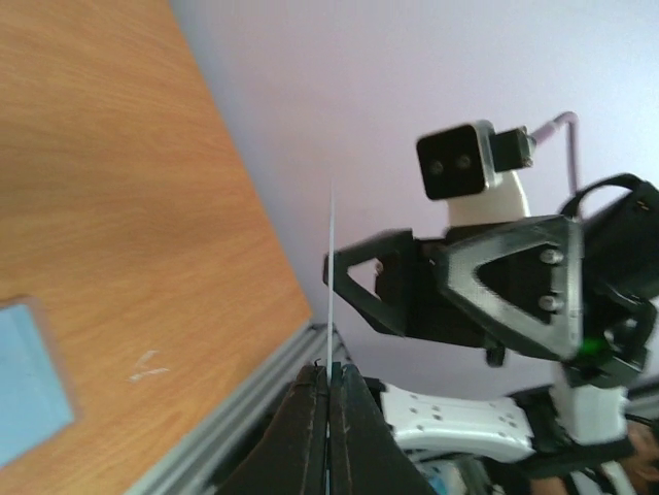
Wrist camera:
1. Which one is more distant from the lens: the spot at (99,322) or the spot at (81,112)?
the spot at (81,112)
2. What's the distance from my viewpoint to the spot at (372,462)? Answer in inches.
2.2 inches
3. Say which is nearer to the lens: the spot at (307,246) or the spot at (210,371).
the spot at (210,371)
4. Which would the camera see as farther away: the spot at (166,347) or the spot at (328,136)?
the spot at (328,136)
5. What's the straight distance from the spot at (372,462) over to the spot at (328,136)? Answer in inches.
27.1 inches
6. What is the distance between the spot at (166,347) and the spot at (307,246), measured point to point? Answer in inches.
14.8 inches
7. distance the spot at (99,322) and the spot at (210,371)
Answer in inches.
5.5 inches
